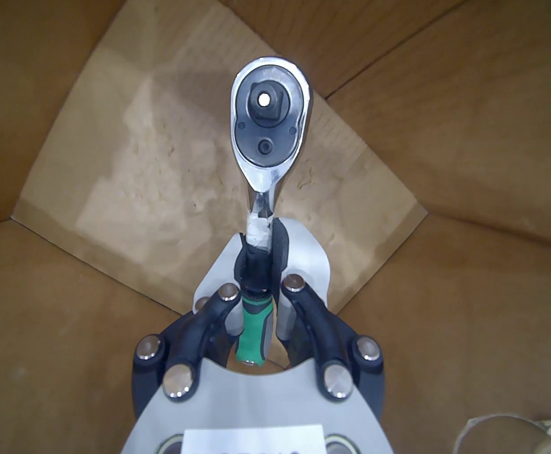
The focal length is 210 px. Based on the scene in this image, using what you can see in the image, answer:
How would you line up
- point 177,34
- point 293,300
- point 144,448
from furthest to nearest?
point 177,34, point 293,300, point 144,448

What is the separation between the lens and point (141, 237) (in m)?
0.176

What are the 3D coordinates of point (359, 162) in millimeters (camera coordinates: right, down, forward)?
(73, -54, 189)

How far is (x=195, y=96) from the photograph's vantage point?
0.157 meters

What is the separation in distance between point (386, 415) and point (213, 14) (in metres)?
0.332

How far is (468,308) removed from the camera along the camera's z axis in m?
0.163

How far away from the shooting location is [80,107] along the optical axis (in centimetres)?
14.6

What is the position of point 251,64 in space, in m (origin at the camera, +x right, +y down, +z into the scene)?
(-0.008, -0.055, 0.071)

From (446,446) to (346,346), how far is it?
14.2cm

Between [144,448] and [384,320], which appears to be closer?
[144,448]

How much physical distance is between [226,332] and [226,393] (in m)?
0.027

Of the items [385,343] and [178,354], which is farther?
[385,343]

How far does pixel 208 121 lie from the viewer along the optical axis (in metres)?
0.163

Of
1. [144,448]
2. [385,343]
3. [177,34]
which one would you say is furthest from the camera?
[385,343]

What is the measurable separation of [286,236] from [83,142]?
0.578ft

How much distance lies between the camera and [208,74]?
0.502 feet

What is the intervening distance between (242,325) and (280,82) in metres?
0.094

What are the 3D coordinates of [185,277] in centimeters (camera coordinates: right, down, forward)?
(-8.1, 4.8, 18.9)

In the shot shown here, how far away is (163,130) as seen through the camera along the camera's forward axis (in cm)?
16.0

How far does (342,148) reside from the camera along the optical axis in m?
0.184

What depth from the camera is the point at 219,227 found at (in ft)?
0.601

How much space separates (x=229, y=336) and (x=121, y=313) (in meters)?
0.150

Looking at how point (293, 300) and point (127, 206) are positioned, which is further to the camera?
point (127, 206)
